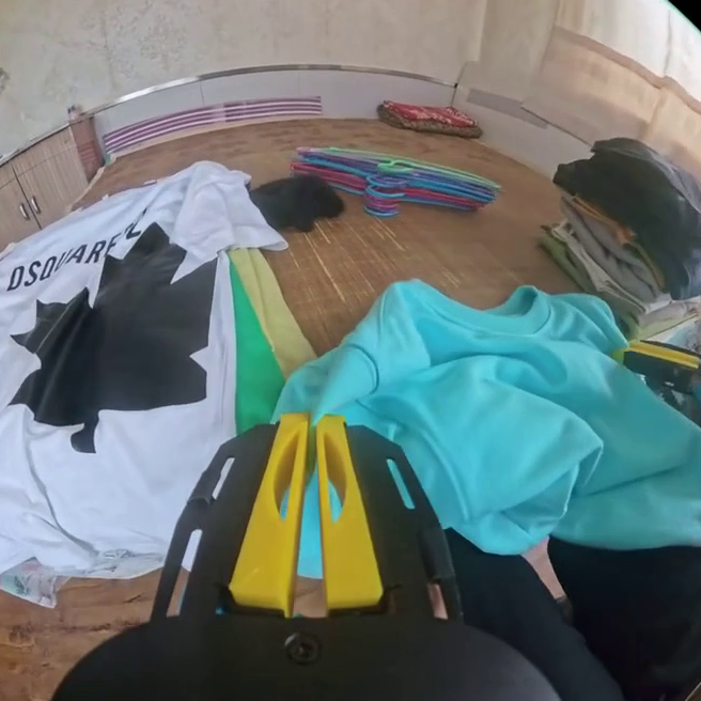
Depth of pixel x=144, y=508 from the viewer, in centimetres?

17.4 cm

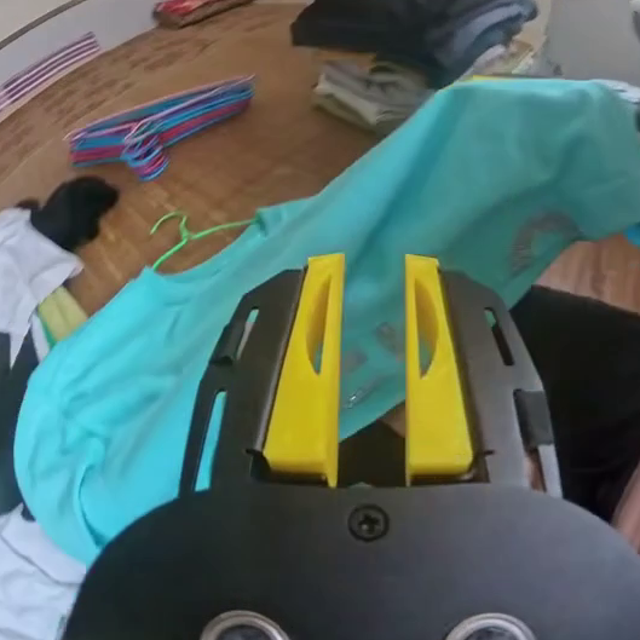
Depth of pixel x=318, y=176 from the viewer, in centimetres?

57.2 cm

